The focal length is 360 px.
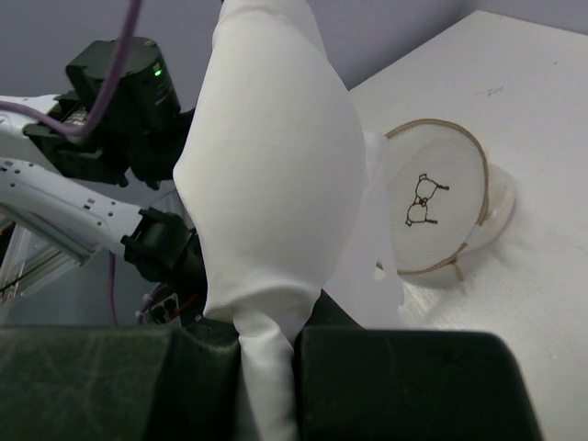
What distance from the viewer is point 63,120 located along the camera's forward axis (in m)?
0.333

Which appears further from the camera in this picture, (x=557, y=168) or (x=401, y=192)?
(x=557, y=168)

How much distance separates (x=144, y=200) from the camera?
0.806 m

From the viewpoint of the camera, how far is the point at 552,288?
0.375m

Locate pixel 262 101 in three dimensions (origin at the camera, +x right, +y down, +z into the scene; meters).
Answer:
(-0.010, -0.030, 0.094)

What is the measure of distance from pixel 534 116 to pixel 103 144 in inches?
22.32

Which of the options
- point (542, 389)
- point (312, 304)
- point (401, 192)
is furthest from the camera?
point (401, 192)

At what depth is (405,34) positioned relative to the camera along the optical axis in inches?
31.38

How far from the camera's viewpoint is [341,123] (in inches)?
4.29

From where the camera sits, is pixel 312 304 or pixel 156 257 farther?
pixel 156 257

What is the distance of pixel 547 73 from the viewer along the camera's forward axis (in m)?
0.571

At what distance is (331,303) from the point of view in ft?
0.306

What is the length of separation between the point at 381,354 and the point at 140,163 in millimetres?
337

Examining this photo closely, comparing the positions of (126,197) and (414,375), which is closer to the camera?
(414,375)

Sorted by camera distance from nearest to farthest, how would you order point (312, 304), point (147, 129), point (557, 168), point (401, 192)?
point (312, 304) → point (147, 129) → point (401, 192) → point (557, 168)

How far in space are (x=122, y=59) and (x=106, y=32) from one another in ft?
1.428

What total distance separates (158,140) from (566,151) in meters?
0.498

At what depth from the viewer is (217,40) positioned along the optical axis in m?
0.103

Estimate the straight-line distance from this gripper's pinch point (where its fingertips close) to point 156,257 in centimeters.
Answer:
38.6

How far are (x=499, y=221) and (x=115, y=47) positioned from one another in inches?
17.61

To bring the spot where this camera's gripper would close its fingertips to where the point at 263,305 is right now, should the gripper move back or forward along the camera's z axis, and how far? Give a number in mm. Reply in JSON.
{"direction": "back", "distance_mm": 70}

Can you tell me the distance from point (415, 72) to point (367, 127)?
169mm

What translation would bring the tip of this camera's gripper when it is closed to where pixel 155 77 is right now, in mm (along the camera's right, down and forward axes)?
(-105, -125, 122)

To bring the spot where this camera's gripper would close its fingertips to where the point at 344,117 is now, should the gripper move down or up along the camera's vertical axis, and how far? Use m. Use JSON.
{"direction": "up", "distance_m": 0.050}

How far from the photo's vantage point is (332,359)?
32 millimetres

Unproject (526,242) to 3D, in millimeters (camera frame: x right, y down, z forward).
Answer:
(263, 27, 417)

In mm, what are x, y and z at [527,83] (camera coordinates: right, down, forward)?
(364, -217, 574)
